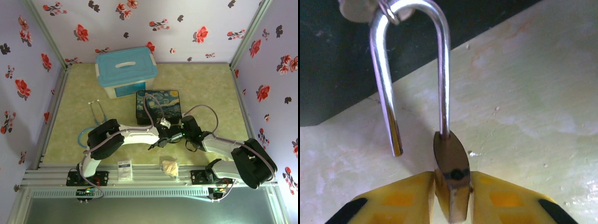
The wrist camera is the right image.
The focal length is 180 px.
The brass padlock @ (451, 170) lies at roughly 67 millimeters from the camera.
